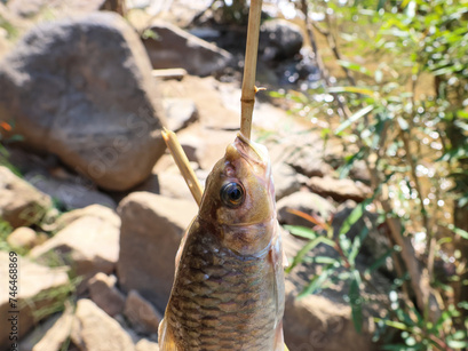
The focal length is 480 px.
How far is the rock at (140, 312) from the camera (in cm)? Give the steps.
Edges: (125, 299), (157, 331)
True size ≈ 19.4 cm
Size in pixels = √((157 - 125)² + (331 - 299)²) = 45 px
Depth = focal length · true size / size in pixels = 480 · 19.4 / 45 = 206.9 cm
